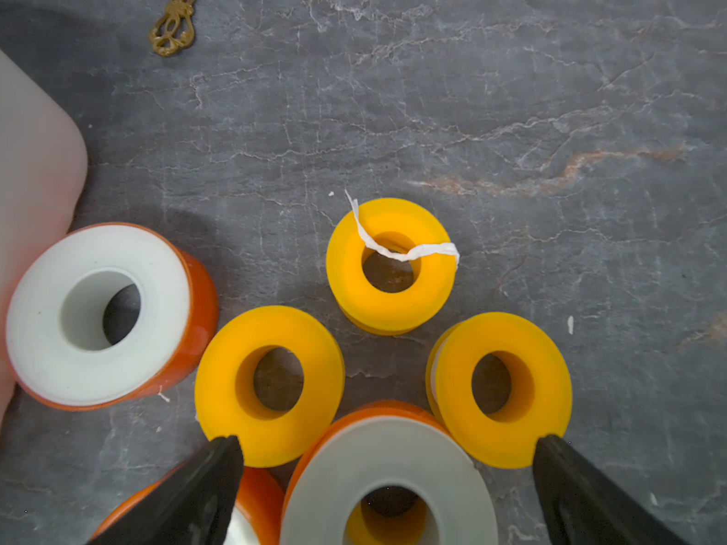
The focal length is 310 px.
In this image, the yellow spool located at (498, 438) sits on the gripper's right.
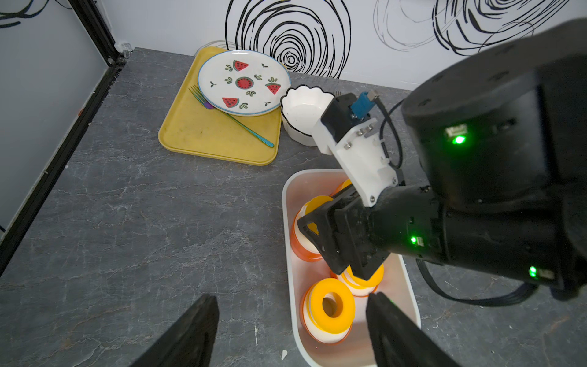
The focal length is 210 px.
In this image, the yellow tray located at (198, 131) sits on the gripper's left.
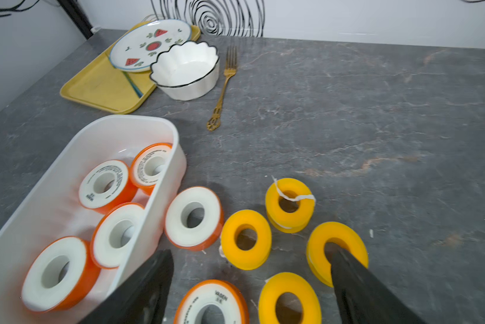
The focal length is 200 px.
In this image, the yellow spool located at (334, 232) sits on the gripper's right.
